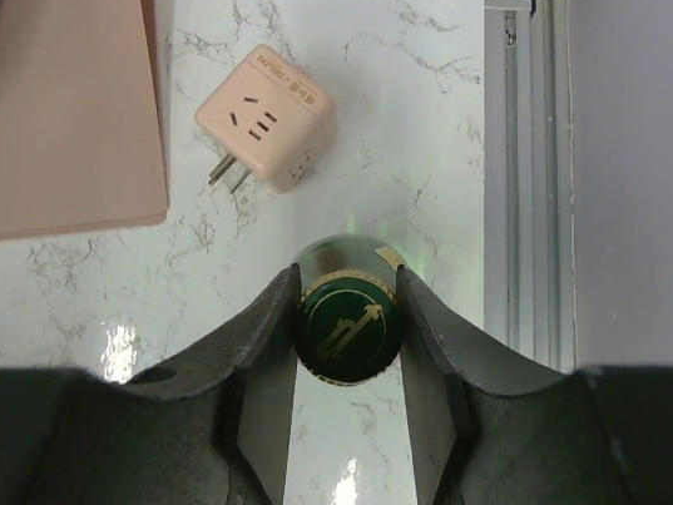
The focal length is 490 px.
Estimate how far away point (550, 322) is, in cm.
33.5
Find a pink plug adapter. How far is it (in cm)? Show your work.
Location: (272, 119)
Edges: (215, 93), (306, 169)
Apparent size = √((306 − 215)² + (169 − 93)²) = 119 px
Physical size ≈ 6.7 cm
Depth = focal length × physical size ÷ apparent size = 490 × 6.7 ÷ 119 = 27.6 cm
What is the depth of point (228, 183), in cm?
31.1
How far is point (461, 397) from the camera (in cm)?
6.4
